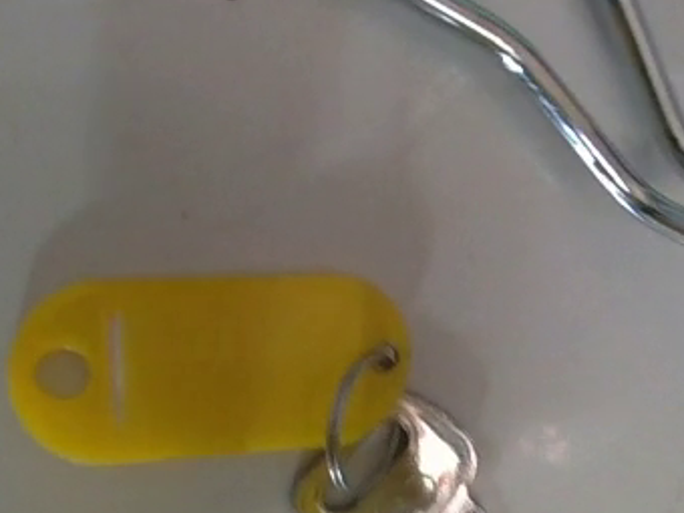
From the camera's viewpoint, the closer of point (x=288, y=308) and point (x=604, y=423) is point (x=288, y=308).
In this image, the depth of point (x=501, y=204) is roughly 0.110 m.
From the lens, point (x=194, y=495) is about 0.100 m away.
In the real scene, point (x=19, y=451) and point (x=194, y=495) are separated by 0.022 m, point to point.
